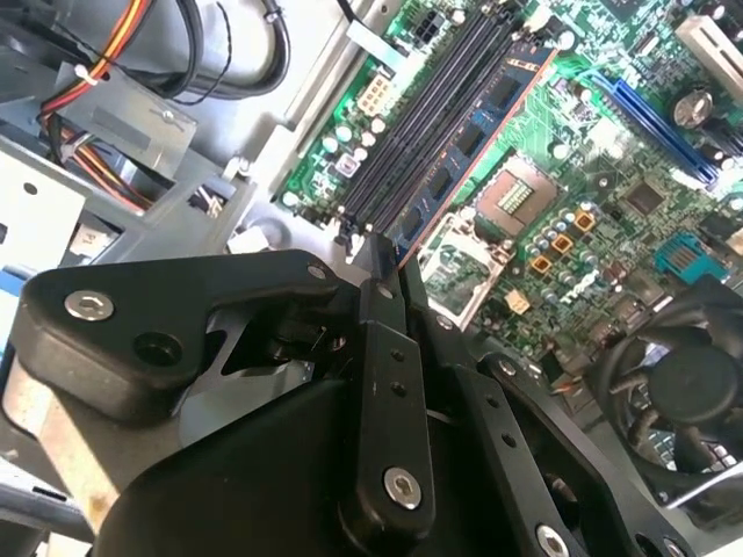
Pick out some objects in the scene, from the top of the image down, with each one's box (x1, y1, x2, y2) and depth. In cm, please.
1. green computer motherboard: [280, 0, 743, 371]; 27.9 cm
2. black cable: [192, 0, 291, 100]; 25.2 cm
3. black cable: [127, 0, 204, 99]; 23.3 cm
4. red and yellow wire: [41, 0, 152, 120]; 18.9 cm
5. black cable: [46, 113, 65, 168]; 20.9 cm
6. red and yellow wire: [62, 128, 152, 211]; 24.5 cm
7. black cooling fan: [592, 276, 743, 511]; 23.8 cm

